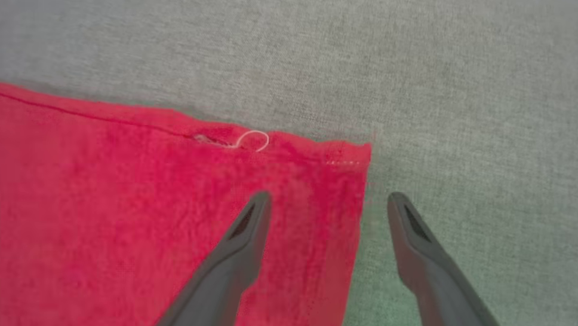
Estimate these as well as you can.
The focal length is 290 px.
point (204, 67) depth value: 154 mm
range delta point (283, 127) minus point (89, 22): -25 mm
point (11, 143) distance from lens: 153 mm
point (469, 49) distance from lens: 147 mm
